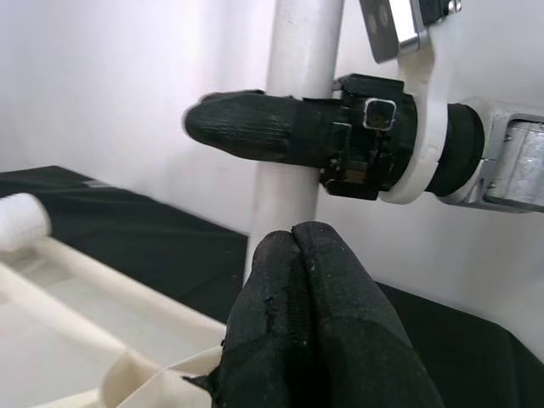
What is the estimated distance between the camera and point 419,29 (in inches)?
5.76

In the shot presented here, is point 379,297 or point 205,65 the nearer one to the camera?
point 379,297

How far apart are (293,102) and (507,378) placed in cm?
30.9

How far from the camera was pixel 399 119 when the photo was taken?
160mm

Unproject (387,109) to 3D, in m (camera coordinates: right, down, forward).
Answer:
(0.050, -0.043, 0.154)

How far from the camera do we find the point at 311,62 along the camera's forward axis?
0.556 feet

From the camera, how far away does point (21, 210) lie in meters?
0.29

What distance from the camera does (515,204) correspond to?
171mm

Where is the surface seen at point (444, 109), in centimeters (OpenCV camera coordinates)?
(7.8, -4.4, 15.9)

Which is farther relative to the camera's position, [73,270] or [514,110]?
[73,270]

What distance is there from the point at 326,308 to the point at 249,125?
116mm

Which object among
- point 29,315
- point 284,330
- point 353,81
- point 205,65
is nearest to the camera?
point 284,330

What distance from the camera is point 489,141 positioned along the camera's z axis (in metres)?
0.17

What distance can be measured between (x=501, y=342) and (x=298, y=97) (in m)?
0.34

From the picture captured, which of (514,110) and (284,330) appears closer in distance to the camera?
(284,330)

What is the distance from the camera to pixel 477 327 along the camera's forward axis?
36.3 centimetres

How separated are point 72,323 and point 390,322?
0.25m

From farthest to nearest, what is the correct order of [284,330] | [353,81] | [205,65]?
1. [205,65]
2. [353,81]
3. [284,330]

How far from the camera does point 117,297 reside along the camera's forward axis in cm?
28.8

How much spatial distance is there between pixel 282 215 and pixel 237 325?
128 mm

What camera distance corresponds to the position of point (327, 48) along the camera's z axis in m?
0.17

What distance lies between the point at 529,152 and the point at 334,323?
158 millimetres

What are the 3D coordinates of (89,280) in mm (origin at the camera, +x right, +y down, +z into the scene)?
(-161, 64, 301)
